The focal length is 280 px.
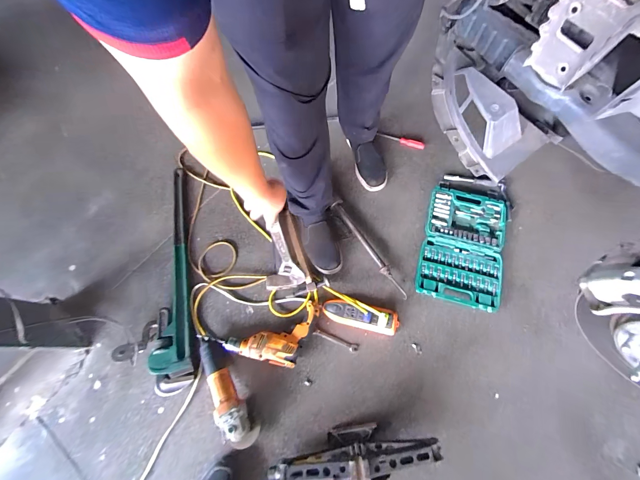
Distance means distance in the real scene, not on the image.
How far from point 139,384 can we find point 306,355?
0.515m

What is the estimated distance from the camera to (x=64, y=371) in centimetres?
87.0

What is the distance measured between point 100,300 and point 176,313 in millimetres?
294

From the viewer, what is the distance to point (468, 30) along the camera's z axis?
744 mm

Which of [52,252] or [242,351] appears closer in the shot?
[242,351]

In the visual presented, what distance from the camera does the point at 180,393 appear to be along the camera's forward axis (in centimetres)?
83.6

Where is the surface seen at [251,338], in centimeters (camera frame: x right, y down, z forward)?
(-20.1, 28.7, 82.8)

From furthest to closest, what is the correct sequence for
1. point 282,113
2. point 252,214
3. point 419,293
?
point 419,293 > point 252,214 > point 282,113

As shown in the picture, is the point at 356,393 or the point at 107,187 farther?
the point at 107,187

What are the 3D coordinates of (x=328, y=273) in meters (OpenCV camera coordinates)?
(0.027, 0.110, 0.923)

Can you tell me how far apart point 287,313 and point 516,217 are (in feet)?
2.856

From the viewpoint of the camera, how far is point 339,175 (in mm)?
1087

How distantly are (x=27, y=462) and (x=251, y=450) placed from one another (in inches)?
25.42

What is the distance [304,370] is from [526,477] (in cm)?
66.0

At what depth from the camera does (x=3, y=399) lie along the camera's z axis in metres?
0.852

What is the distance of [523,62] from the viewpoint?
662mm

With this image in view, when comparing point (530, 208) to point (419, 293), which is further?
point (530, 208)

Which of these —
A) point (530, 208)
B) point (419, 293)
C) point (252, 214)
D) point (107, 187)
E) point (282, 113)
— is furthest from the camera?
point (107, 187)

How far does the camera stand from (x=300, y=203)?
0.852 metres

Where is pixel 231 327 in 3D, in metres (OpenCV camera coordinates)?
(-0.280, 0.277, 0.898)

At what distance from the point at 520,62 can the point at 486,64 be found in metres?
0.124

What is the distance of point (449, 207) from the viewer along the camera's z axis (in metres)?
0.992

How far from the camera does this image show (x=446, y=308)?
90.1 centimetres
